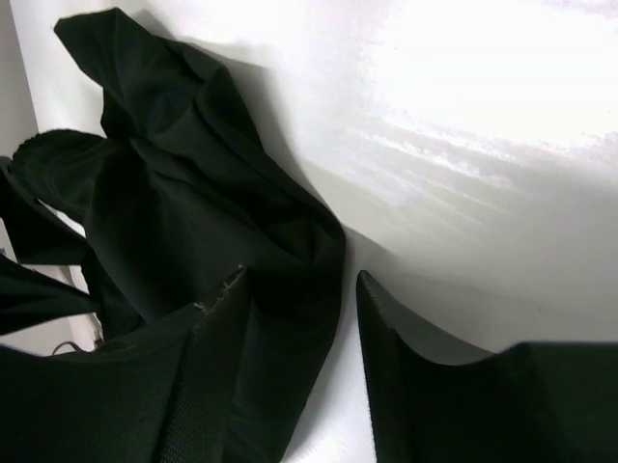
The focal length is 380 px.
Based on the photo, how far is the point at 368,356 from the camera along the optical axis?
0.111 m

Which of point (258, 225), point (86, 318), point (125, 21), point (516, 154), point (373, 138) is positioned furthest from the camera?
point (86, 318)

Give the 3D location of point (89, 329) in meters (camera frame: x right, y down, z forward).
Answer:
(-0.376, 0.166, 0.617)

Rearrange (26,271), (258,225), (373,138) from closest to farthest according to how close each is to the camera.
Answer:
(373,138) → (258,225) → (26,271)

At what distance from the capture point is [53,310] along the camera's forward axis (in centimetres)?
29.6

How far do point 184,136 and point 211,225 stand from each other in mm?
41

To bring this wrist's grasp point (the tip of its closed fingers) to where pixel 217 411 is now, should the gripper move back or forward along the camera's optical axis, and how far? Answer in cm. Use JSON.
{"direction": "back", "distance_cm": 4.8}

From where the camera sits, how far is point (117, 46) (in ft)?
0.637

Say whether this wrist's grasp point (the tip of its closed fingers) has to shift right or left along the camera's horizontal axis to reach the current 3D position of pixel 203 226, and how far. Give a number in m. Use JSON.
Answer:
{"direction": "left", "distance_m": 0.044}

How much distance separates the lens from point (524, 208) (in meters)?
0.100

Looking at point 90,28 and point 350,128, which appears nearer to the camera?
point 350,128

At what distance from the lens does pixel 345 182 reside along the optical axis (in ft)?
0.475

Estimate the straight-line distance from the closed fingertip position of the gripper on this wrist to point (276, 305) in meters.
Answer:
0.017

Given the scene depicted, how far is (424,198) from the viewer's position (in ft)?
0.400

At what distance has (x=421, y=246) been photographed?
0.128m

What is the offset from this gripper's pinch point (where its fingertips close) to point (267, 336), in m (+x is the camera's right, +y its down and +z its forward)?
(-0.015, 0.025, 0.008)

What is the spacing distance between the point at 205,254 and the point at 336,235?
68 millimetres

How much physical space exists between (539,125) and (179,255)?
6.52 inches

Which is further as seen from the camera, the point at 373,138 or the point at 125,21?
the point at 125,21

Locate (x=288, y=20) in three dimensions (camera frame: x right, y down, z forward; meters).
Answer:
(-0.011, -0.079, 0.143)

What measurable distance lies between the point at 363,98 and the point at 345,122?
0.46 inches

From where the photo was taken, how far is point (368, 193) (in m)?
0.138

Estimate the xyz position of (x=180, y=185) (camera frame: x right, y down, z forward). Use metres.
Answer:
(-0.064, -0.020, 0.176)

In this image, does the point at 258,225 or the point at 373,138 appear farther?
the point at 258,225

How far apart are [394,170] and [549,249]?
0.052 meters

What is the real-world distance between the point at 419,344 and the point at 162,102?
171 millimetres

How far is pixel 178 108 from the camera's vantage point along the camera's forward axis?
180mm
